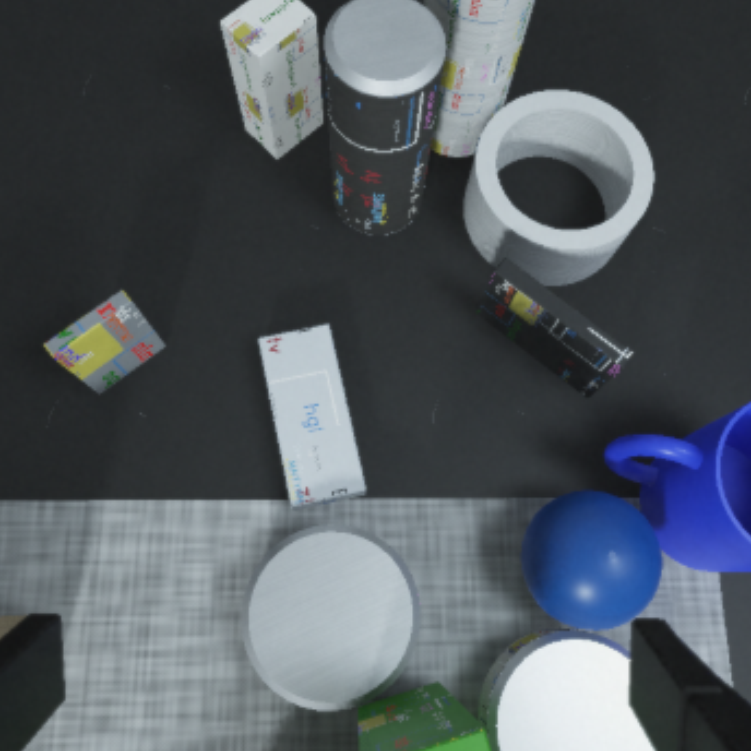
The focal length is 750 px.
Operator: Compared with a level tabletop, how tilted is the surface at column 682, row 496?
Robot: 89°
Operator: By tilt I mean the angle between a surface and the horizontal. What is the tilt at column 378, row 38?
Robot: 0°
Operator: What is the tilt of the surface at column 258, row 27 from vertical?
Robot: 90°
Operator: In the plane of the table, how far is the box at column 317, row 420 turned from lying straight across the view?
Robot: 77°
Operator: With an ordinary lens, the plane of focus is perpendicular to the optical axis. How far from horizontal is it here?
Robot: 17°
